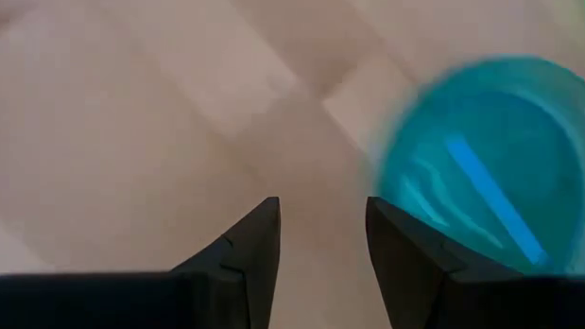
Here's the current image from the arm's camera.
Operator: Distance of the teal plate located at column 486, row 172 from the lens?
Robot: 165mm.
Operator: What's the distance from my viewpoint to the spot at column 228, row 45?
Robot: 146mm.
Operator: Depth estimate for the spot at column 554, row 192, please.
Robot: 170mm.
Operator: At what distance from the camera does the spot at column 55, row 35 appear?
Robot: 135mm.
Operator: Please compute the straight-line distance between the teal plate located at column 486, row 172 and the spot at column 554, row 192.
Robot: 44mm.
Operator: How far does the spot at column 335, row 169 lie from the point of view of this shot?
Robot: 155mm.
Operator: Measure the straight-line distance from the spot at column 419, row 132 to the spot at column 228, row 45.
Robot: 106mm.
